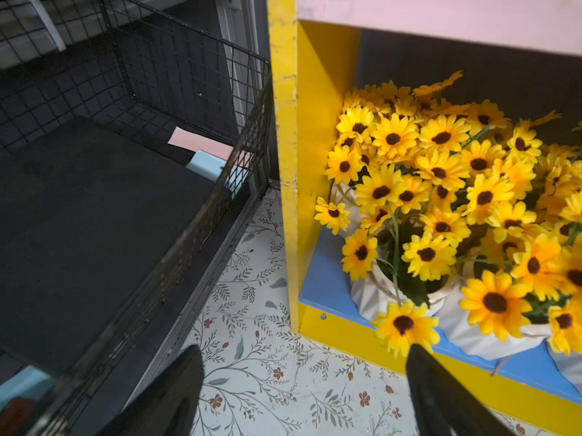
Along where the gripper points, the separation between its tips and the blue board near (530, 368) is 3.6in.
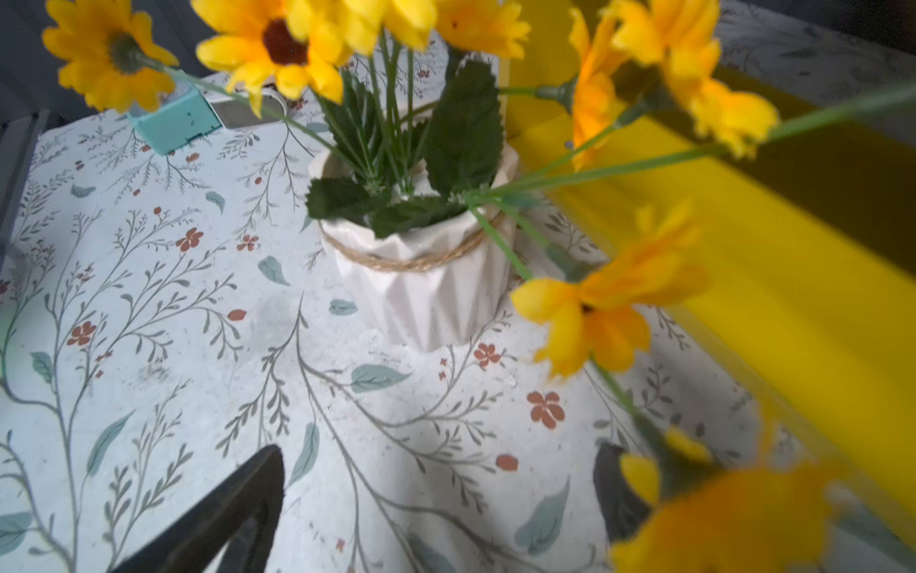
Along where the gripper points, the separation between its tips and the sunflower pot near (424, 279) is 1.9in.
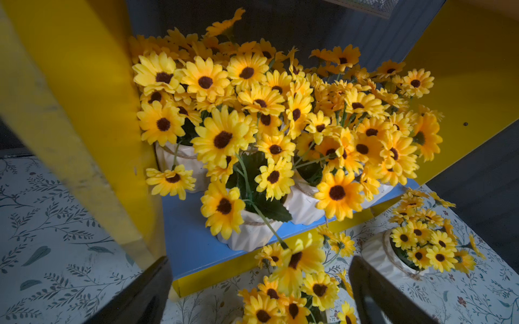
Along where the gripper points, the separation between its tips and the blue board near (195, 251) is 3.2in.
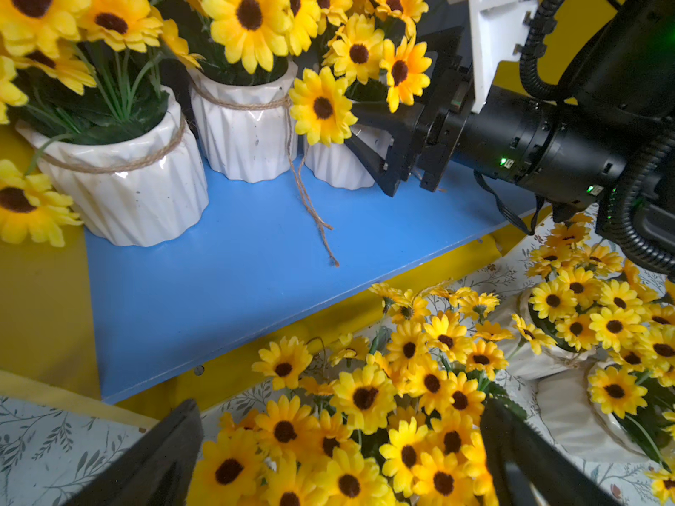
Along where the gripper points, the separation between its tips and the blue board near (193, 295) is 4.1in.
